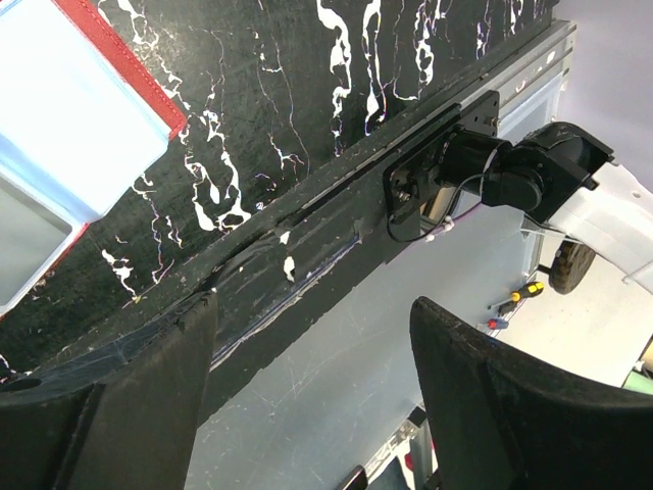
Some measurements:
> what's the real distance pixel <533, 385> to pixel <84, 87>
233 mm
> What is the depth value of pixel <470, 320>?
781 mm
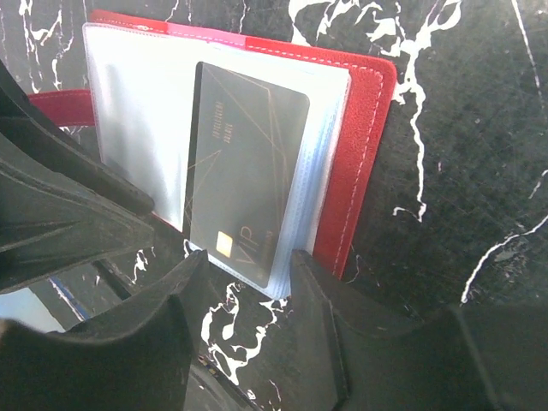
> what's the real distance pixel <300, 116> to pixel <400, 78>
35 mm
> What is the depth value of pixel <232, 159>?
156 mm
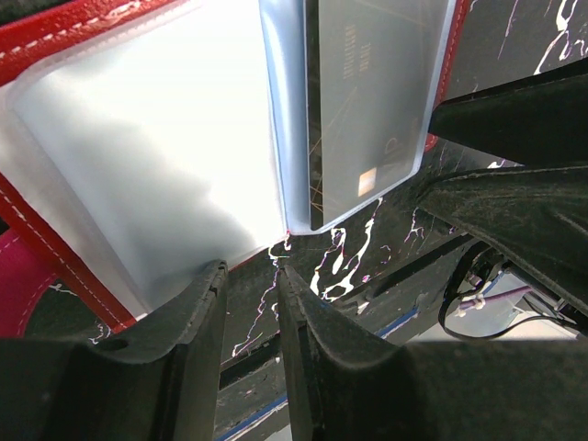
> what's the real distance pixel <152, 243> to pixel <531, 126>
139 mm
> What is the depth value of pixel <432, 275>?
338 mm
